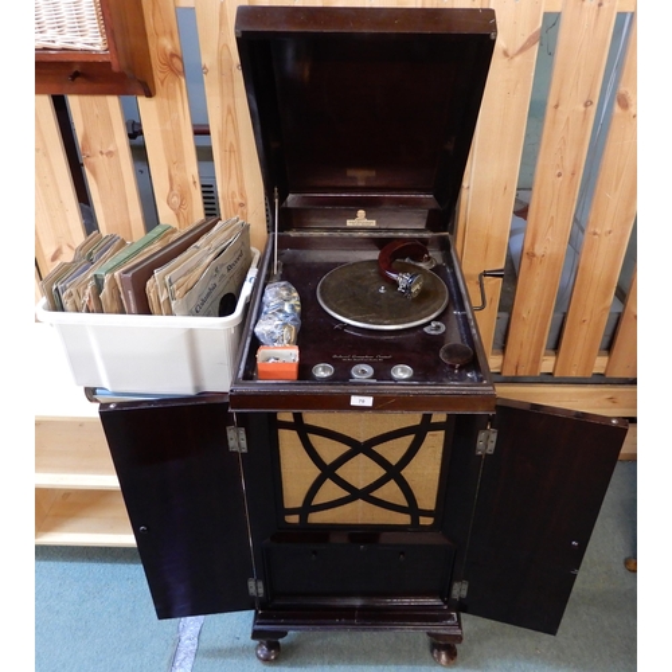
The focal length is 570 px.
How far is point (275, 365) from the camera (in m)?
0.960
